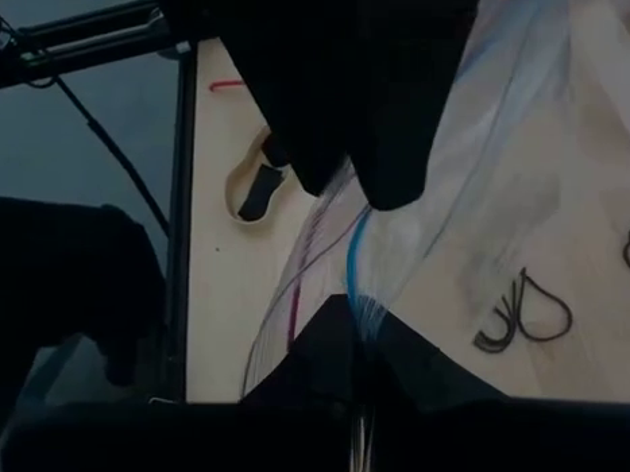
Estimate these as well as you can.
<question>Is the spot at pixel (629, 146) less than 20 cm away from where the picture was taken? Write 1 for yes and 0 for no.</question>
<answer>0</answer>
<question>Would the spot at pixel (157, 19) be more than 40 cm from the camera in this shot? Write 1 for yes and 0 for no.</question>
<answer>1</answer>
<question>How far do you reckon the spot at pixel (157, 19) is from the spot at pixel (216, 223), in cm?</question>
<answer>Just about 27.4 cm.</answer>
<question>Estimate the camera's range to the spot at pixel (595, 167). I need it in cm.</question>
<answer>Close to 35.2 cm.</answer>
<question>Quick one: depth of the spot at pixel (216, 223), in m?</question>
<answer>I'd estimate 0.389 m.</answer>
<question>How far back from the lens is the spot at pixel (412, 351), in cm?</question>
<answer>That's 7.3 cm.</answer>
